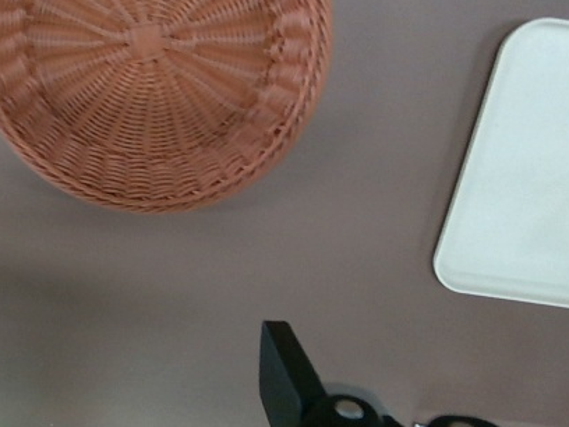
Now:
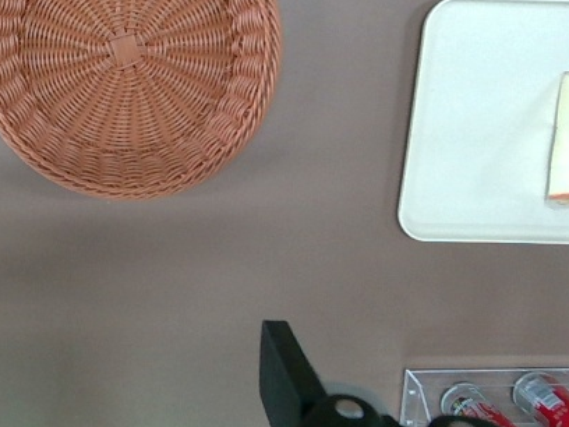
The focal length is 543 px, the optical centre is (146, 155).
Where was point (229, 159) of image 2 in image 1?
[251, 180]
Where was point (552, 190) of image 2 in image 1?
out of view
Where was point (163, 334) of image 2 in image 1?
[155, 353]
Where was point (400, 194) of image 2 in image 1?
[440, 237]
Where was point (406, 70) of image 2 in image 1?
[470, 98]
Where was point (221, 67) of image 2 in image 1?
[254, 72]
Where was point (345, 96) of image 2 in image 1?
[393, 121]
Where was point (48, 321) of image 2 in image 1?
[31, 325]
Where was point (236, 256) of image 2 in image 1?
[245, 281]
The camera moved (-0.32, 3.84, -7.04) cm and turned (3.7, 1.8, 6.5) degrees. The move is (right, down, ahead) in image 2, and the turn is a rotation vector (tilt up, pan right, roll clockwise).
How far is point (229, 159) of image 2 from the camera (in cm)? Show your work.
In image 1: (251, 180)
Lens distortion: small
With the camera's turn undone = (251, 180) rotated by (-3.7, -1.8, -6.5) degrees = (238, 204)
Shift in y = 204 - 159 = 45 px
Pixels from centre = 204 - 155 = 49 px
Depth = (focal length * move down - pixels from centre * move ahead) / shift = (543 * 3.84 - 49 * (-7.04)) / 45 = (2085.12 - (-344.96)) / 45 = 2430.08 / 45 = 54.0 cm
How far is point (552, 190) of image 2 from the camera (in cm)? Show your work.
In image 1: out of view, so can't triangulate
Estimated depth ~ 59.8 cm
